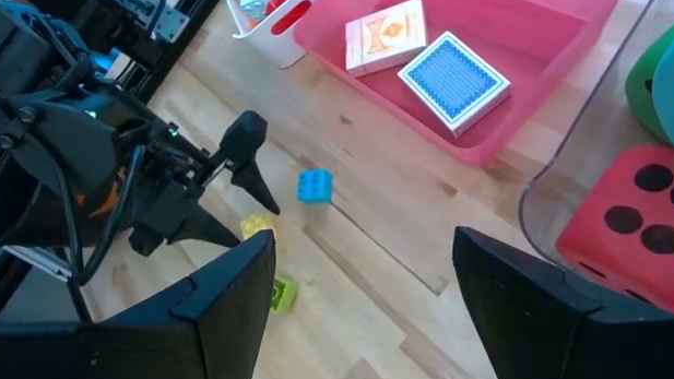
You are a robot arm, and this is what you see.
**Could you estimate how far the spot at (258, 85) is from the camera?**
19.5 in

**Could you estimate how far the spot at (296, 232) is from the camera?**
15.7 in

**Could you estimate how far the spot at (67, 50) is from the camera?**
10.4 in

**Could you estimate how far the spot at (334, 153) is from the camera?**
15.9 in

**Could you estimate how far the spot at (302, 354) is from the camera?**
14.0 in

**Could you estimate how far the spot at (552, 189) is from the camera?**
11.6 in

